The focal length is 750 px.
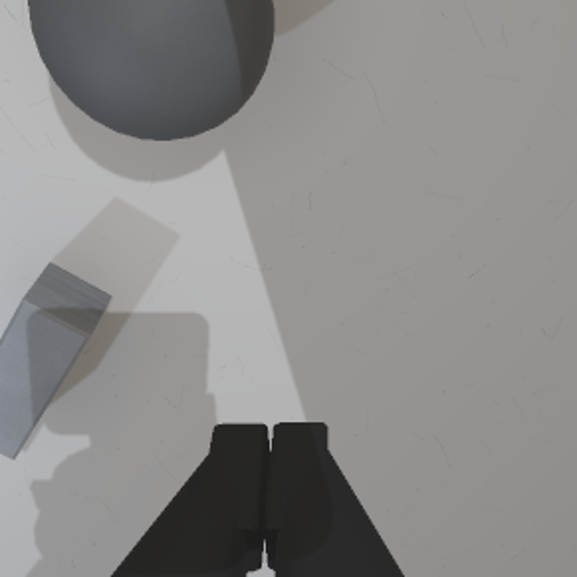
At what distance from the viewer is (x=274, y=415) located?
322mm

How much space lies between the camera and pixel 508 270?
285 millimetres

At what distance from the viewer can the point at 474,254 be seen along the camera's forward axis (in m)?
0.282

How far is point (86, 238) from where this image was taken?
28.8cm

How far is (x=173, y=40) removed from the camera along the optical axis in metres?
0.190

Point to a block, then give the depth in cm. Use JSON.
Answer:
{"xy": [30, 361], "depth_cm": 27.6}

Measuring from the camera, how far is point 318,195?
0.275m

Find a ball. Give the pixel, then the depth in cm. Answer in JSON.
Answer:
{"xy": [151, 10], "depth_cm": 18.6}

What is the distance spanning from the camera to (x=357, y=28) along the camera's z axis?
9.76 inches

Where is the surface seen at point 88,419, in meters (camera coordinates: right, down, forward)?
(-0.087, 0.057, 0.328)

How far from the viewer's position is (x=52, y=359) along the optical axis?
27.5 centimetres
